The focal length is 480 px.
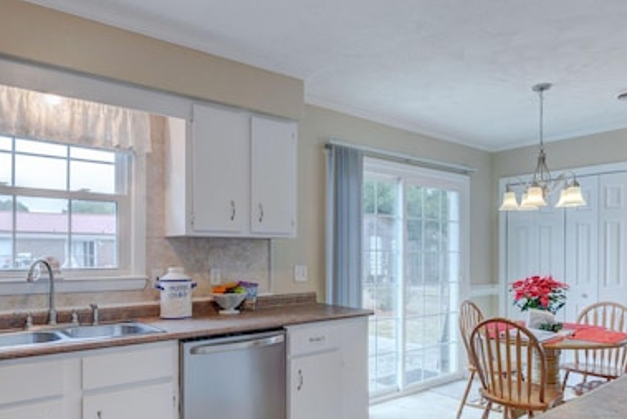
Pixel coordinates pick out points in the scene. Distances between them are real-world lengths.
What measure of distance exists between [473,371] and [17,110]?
11.0 feet

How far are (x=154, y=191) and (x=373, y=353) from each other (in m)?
2.27

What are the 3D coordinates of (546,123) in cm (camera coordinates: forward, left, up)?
(435, -212, 76)

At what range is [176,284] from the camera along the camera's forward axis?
109 inches

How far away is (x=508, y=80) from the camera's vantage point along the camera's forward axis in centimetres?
335

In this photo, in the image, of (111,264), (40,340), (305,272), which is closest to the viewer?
(40,340)

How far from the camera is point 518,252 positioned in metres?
4.95

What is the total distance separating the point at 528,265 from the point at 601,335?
1841 mm

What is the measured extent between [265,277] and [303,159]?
945 mm

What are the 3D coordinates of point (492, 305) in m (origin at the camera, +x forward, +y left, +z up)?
(5.13, -1.99, -1.08)

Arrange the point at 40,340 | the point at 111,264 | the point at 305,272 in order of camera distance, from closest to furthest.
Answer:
the point at 40,340 → the point at 111,264 → the point at 305,272

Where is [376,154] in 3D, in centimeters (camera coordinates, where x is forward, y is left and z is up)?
(411, -54, 45)

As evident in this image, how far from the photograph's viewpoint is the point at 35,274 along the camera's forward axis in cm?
254

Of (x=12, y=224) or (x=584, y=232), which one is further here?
(x=584, y=232)

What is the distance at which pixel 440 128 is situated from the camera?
4584 millimetres

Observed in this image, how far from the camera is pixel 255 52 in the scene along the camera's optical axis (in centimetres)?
301

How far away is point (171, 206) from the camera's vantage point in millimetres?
2971

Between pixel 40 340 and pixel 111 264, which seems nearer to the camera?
pixel 40 340

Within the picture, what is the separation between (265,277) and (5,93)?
1822 millimetres

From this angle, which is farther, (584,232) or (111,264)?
(584,232)

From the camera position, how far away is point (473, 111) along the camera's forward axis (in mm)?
4060

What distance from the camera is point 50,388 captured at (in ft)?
6.48

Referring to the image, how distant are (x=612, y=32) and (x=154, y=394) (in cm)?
303
